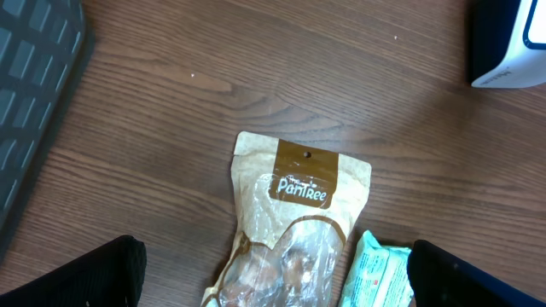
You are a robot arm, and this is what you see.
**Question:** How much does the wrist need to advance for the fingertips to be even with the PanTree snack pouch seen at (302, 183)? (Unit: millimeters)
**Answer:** approx. 171 mm

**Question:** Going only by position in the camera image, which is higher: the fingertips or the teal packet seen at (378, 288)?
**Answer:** the fingertips

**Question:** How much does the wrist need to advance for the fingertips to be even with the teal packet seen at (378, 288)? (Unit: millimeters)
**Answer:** approx. 127 mm

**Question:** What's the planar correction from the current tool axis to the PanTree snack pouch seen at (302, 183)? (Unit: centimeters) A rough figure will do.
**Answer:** 3 cm right and 8 cm down

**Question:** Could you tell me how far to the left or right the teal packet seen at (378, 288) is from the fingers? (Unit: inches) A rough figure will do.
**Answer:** 4 in right

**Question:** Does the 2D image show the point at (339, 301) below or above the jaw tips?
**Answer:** below

